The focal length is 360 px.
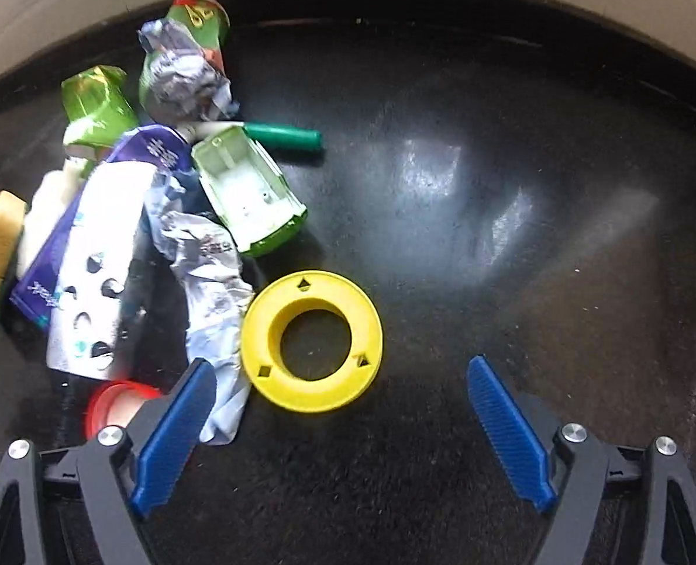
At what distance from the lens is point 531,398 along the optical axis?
3.42 inches

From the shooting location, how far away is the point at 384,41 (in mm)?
224

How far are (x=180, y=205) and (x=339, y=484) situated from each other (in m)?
0.146

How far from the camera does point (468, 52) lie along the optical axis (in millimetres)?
214

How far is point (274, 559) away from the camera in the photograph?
0.126 metres

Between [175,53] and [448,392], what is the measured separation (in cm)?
23.2

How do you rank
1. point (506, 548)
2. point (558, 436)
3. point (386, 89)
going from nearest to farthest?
point (558, 436), point (506, 548), point (386, 89)

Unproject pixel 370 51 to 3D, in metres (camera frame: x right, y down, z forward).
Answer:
(0.017, -0.166, 0.221)

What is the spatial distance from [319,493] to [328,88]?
8.99 inches

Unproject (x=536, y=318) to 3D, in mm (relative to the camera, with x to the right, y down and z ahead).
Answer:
(87, 17, 151)

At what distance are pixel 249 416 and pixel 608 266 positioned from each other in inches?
7.63

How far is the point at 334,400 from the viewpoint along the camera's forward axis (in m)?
0.132

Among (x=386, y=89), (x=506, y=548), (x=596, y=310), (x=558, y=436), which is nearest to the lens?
(x=558, y=436)

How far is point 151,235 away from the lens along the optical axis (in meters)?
0.163

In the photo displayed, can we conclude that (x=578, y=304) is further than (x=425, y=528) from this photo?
Yes

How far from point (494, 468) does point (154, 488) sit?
0.431ft

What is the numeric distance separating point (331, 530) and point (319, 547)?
11 mm

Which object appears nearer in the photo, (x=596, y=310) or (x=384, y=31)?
(x=596, y=310)

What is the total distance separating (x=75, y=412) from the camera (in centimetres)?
15.4

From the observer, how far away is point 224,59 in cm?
23.7

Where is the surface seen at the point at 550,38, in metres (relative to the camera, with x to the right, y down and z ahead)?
(0.162, -0.191, 0.203)

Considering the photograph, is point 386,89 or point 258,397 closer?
point 258,397

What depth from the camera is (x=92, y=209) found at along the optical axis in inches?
5.93
